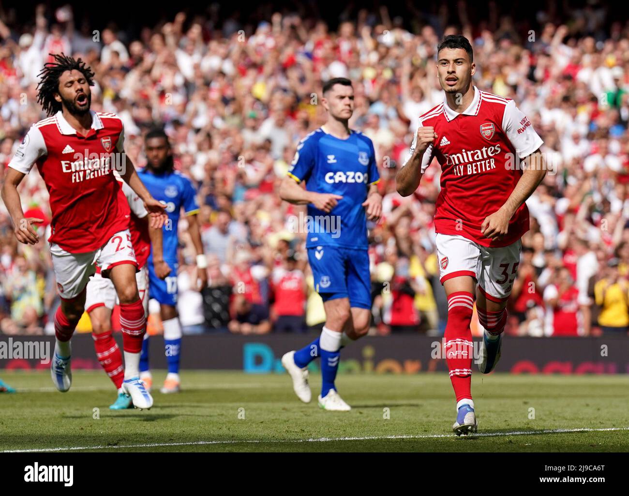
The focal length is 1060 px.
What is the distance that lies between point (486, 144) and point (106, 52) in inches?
673

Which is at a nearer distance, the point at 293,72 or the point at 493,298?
the point at 493,298

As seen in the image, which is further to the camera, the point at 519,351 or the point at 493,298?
the point at 519,351

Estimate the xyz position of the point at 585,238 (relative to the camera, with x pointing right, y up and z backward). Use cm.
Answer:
(482, 16, -1886)

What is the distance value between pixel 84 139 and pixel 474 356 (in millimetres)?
9536

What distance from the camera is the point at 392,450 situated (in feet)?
21.9

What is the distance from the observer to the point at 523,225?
333 inches

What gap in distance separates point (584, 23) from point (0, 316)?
586 inches

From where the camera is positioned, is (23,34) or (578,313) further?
(23,34)

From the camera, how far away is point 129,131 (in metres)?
21.7

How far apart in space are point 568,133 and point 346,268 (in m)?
11.7

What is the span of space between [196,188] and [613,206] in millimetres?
7967

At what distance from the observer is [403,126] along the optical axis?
21.1m

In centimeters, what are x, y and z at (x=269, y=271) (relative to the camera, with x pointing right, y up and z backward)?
(-80, -42, -1888)

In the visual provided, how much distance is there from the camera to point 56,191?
931cm

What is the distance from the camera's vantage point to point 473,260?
26.5 feet

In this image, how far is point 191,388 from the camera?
45.2ft

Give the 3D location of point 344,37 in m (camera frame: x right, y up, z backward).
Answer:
(0.66, 4.70, -23.64)

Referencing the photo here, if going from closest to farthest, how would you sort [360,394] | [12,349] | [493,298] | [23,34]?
1. [493,298]
2. [360,394]
3. [12,349]
4. [23,34]

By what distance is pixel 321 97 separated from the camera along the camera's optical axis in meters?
10.8

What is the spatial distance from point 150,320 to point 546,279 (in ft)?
22.3

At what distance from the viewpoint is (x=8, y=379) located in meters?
15.6

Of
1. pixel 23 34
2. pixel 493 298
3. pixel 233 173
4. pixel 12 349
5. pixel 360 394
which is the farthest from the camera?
pixel 23 34
